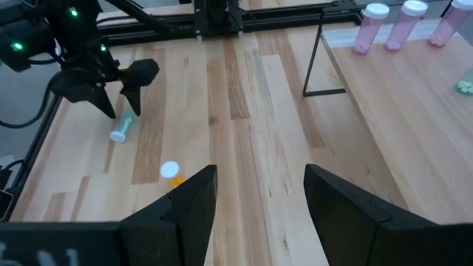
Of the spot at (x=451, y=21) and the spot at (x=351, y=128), the spot at (x=351, y=128) is lower.
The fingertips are 268 mm off the work surface.
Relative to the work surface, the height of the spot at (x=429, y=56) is 147 mm.
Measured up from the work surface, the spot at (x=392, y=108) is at 147 mm.
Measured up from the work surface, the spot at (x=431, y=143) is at 146 mm.
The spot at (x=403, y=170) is 146 mm above the work surface.
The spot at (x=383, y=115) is 147 mm above the work surface.
